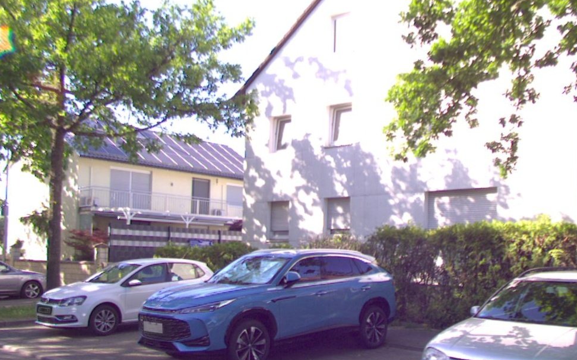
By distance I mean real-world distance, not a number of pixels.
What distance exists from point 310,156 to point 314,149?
0.24m

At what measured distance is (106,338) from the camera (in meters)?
11.5

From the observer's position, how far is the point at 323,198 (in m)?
17.8

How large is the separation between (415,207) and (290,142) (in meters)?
5.05

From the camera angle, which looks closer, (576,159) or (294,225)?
(576,159)

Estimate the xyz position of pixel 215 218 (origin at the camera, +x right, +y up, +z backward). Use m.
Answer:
(-4.25, -2.23, -35.27)

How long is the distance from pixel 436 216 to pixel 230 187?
2290 cm

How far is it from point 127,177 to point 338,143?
685 inches

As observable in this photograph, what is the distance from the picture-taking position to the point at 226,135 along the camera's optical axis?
15393mm

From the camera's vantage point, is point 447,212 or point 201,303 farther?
point 447,212

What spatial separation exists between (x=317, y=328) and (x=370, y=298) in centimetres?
132

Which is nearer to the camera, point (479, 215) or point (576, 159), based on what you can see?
point (576, 159)

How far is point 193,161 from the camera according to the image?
36.0 m

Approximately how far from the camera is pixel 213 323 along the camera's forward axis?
757 cm

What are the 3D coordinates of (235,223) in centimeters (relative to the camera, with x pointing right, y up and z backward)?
(-283, -231, -3227)

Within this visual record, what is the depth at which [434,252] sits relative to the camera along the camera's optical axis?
1146 cm

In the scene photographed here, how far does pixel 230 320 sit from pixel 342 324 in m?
2.23

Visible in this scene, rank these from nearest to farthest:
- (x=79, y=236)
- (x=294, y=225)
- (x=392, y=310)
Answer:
(x=392, y=310) < (x=294, y=225) < (x=79, y=236)

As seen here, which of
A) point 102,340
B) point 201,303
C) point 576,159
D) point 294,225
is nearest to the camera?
point 201,303

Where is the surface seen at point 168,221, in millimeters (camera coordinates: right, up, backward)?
(-6308, -2167, -31881)

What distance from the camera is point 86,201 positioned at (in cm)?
2980

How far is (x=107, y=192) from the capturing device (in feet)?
102

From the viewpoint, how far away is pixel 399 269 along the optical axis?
1249 centimetres
